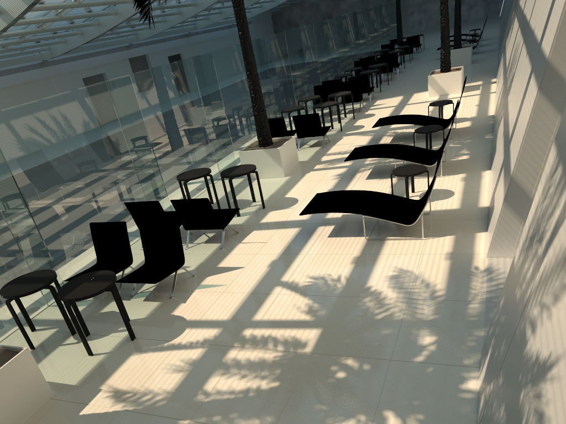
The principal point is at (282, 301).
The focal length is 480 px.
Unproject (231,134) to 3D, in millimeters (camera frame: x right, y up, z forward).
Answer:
(-1262, 4131, 11896)

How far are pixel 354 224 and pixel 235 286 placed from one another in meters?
2.35

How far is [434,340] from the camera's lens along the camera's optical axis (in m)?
4.82

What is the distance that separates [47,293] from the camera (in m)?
6.98

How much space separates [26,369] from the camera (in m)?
4.87

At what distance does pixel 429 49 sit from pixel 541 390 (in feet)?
97.8

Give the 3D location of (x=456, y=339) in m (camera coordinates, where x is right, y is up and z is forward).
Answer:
(1.72, -0.37, 4.78)

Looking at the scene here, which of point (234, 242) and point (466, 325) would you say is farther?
point (234, 242)

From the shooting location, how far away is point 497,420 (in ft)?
10.1

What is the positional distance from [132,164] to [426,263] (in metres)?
5.55

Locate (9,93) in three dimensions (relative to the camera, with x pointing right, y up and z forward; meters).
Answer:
(-10.91, 8.34, 19.24)

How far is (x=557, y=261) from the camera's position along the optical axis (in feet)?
8.25

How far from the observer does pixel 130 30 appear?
22.7 m

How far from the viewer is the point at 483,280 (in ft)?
18.4

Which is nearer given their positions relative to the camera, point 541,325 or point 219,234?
point 541,325

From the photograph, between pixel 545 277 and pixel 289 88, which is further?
pixel 289 88

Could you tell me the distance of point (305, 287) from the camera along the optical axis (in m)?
6.24

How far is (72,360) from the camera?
226 inches

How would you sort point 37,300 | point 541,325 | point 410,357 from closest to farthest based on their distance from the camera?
point 541,325, point 410,357, point 37,300

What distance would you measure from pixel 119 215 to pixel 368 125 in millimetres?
8191

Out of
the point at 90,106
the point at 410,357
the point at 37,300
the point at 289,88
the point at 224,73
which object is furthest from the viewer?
the point at 289,88

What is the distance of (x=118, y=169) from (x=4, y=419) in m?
5.04

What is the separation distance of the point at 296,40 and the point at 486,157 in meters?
8.12
